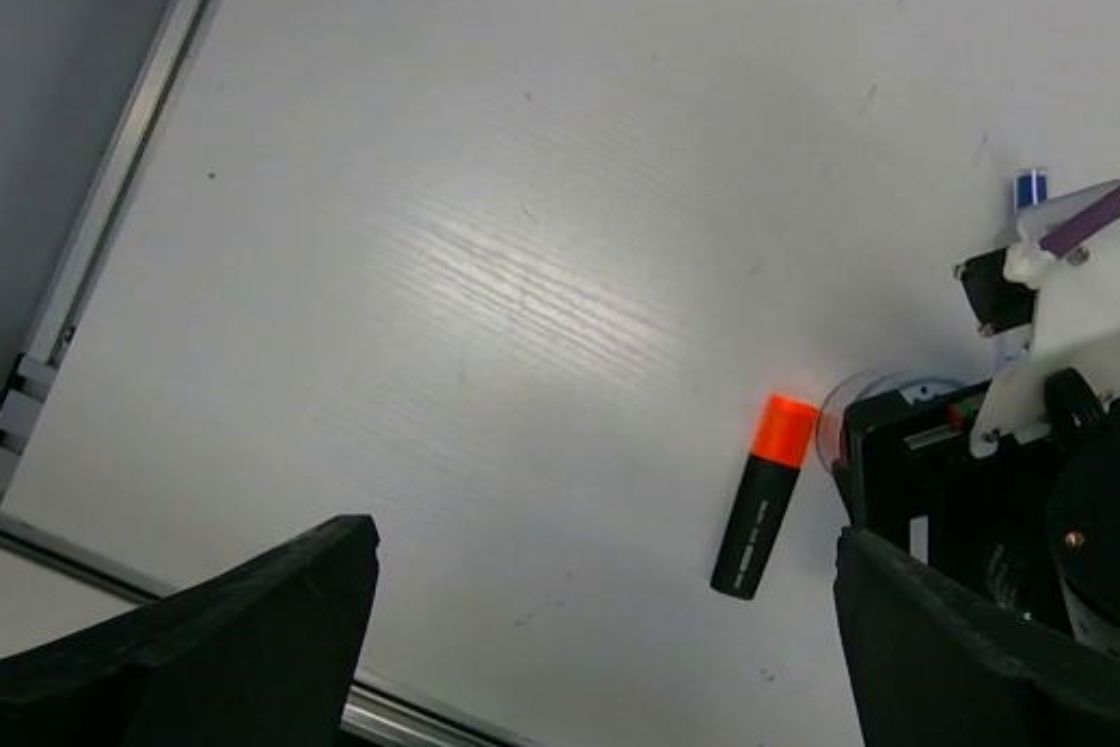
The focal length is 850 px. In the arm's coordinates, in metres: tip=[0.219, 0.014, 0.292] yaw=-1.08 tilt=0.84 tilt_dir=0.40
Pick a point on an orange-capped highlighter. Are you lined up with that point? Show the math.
Orange-capped highlighter: pixel (780, 447)
Going straight down, the gripper lands at: (572, 451)
Error right in the picture ≈ 0.103 m
Error up in the picture ≈ 0.003 m
Picture right, in the arm's axes = (cos(yaw), sin(yaw)) = (cos(-1.08), sin(-1.08)) = (0.471, -0.882)
Picture up, in the arm's axes = (-sin(yaw), cos(yaw)) = (0.882, 0.471)
Move = error right × picture right + error up × picture up = 0.103 × (0.471, -0.882) + 0.003 × (0.882, 0.471) = (0.051, -0.089) m
Goal = tip + move = (0.219, 0.014) + (0.051, -0.089) = (0.270, -0.075) m
Length of the move = √(0.051² + (-0.089)²) = 0.103 m
Lined up (within 0.02 m)? 0.103 ≥ 0.02, so no
